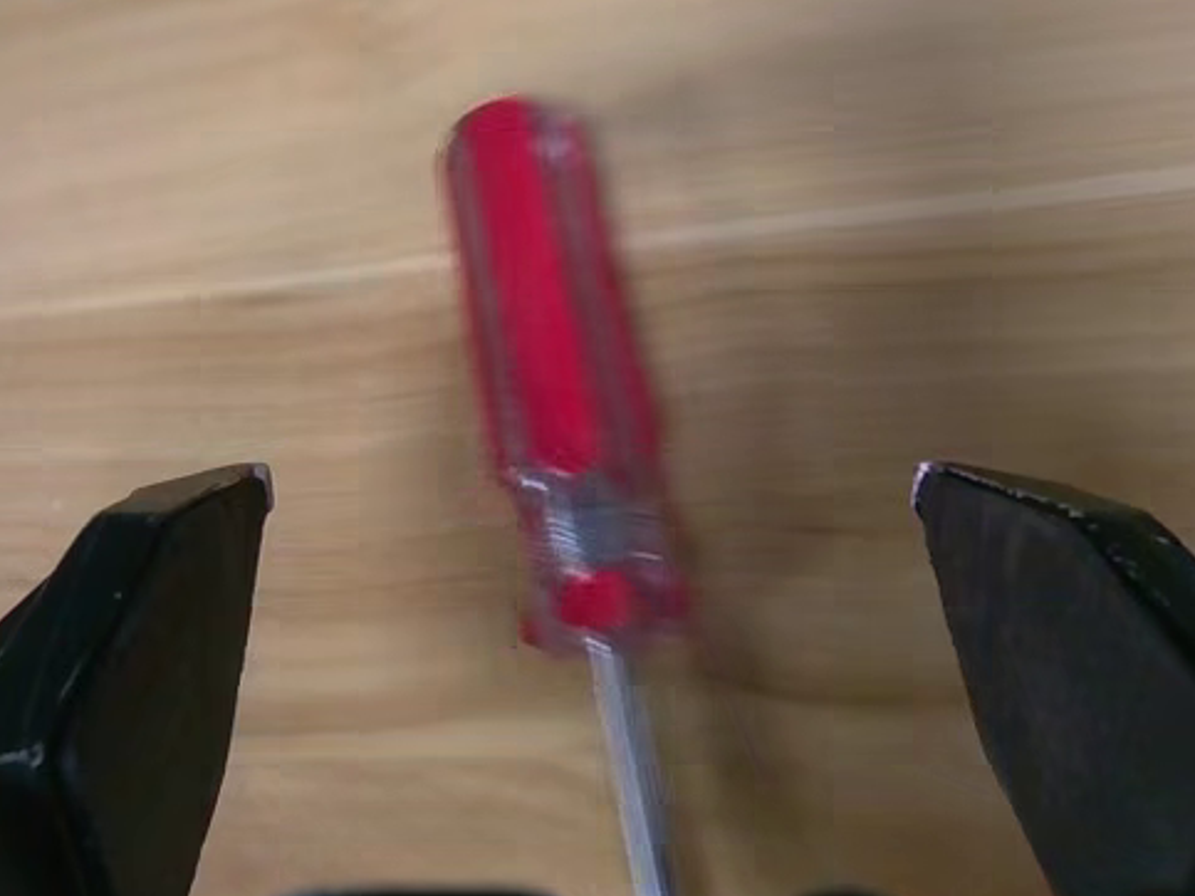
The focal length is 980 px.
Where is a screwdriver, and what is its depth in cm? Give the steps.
Position in the image: (557, 370)
Endpoints: (523, 527), (667, 501)
Size in pixels = sqrt((667 - 523)**2 + (527 - 501)**2) = 146 px
Physical size ~ 2.1 cm
Depth = focal length * physical size / size in pixels = 980 * 2.1 / 146 = 14.1 cm
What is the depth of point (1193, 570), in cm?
7.1
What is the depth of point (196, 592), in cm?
8.1
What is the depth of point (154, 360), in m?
0.175
